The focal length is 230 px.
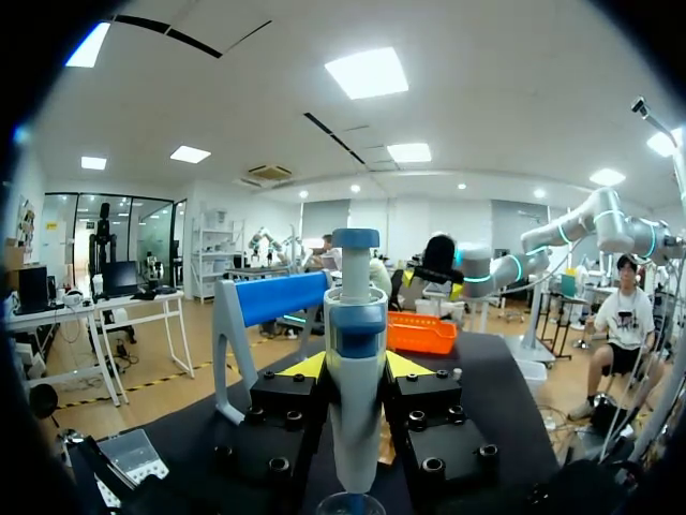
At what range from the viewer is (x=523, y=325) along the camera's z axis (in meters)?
2.969

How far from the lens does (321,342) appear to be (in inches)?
29.23

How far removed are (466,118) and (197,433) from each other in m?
3.018

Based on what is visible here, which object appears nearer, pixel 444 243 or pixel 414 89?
pixel 444 243

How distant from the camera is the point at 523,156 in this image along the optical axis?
237.0 cm

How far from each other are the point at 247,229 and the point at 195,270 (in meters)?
1.744

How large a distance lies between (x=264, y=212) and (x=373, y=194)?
9.534ft

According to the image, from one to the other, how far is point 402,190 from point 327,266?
302.7 centimetres

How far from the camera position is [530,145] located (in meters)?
2.028

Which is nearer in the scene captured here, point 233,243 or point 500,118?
point 500,118

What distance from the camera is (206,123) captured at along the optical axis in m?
1.917

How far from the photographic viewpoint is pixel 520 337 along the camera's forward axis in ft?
7.410

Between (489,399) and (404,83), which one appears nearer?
(489,399)

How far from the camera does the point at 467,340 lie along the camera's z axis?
0.768 metres

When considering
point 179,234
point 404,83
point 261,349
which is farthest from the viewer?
point 179,234

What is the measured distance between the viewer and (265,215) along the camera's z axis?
5689mm

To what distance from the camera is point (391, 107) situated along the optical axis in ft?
6.472

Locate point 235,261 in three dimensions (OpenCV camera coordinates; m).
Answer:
(-2.794, -0.150, 4.873)

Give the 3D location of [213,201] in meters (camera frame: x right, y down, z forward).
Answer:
(-3.107, -1.479, 4.225)

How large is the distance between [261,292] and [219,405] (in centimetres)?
25.3

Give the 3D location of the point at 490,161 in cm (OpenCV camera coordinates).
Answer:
(221.7, -172.0, 291.0)

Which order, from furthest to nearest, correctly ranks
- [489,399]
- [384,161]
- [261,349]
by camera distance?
[384,161]
[261,349]
[489,399]

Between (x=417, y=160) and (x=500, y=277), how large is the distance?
331.2 centimetres
